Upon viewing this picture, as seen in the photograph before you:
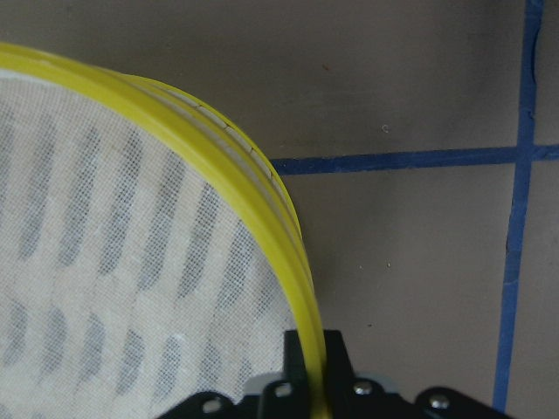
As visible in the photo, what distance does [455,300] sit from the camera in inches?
10.48

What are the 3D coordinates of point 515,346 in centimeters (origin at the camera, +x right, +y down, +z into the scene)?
(15.9, 9.3, 27.5)

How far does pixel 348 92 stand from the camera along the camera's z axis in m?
0.234

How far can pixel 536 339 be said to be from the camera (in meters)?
0.274

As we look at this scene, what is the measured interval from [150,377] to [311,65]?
17.9 cm

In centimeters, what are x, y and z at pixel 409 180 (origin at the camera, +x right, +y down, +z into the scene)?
(7.8, -1.8, 24.7)

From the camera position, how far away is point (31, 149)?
0.149 meters

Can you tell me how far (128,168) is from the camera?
150 millimetres

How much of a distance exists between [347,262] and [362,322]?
0.044 m

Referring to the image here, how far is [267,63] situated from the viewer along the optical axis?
230 mm

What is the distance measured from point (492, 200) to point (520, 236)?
3.2 cm

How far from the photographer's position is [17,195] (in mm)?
154

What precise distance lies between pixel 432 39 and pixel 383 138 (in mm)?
60

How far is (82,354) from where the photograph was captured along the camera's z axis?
0.171 metres

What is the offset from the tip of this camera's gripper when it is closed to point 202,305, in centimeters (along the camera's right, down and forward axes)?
(-4.4, -1.9, 0.4)

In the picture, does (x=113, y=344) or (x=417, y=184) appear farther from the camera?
(x=417, y=184)

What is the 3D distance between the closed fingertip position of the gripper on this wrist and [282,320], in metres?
0.018

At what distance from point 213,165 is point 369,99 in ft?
0.477

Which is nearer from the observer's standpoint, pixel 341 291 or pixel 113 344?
pixel 113 344

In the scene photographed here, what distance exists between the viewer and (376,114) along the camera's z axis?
237mm

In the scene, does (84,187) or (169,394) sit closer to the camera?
(84,187)

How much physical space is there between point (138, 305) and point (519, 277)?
234 millimetres

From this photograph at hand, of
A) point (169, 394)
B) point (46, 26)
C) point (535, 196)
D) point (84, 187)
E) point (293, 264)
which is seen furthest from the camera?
point (535, 196)

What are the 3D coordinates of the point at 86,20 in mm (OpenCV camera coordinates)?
(-107, -104, 223)

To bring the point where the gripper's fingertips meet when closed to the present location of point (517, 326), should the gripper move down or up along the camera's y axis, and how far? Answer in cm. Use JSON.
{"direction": "down", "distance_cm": 2.1}

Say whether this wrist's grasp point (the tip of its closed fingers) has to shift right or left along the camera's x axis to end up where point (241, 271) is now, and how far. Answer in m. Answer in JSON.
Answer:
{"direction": "left", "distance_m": 0.027}

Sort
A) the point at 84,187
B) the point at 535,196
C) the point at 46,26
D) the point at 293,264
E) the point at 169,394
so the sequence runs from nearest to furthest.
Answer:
1. the point at 293,264
2. the point at 84,187
3. the point at 169,394
4. the point at 46,26
5. the point at 535,196
